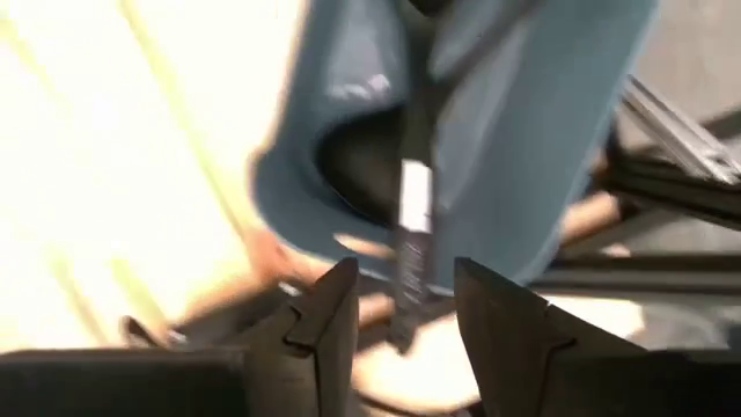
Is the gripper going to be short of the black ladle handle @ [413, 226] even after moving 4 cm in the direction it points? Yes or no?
yes
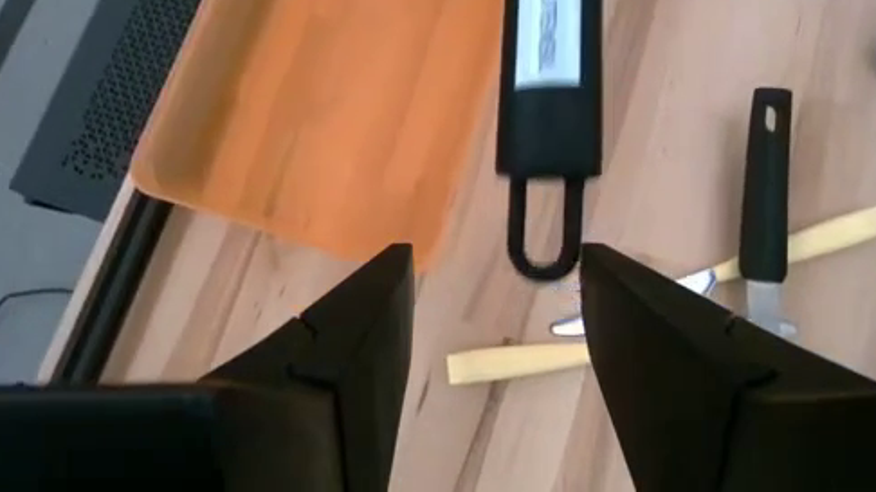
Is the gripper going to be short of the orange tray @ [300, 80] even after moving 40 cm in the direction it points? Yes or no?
no
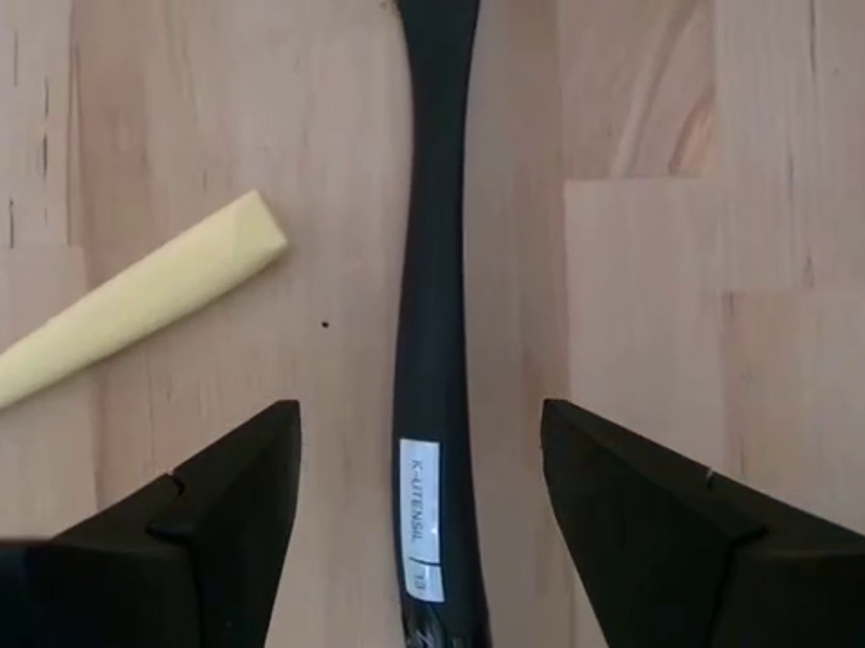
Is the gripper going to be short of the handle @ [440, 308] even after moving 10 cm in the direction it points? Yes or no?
no
